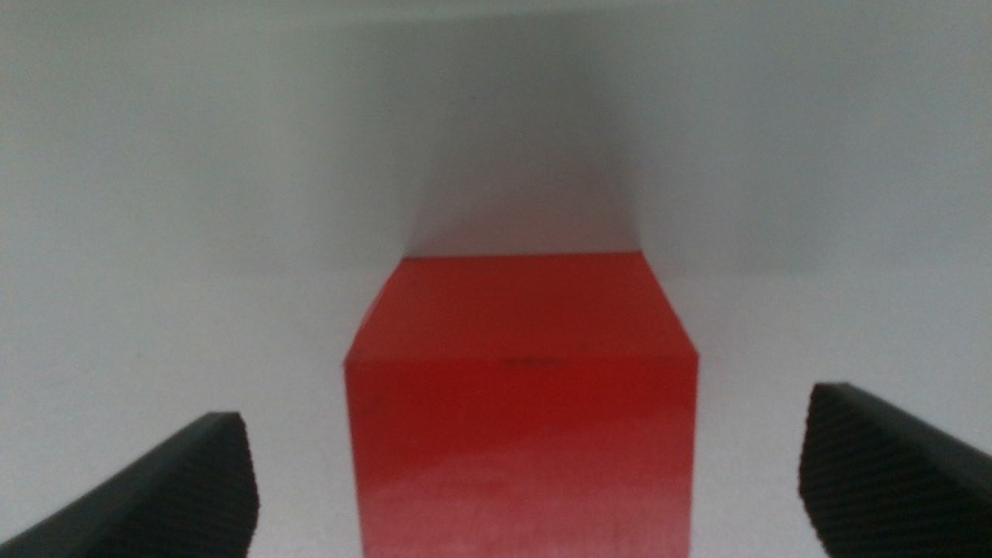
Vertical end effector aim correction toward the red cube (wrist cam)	Up.
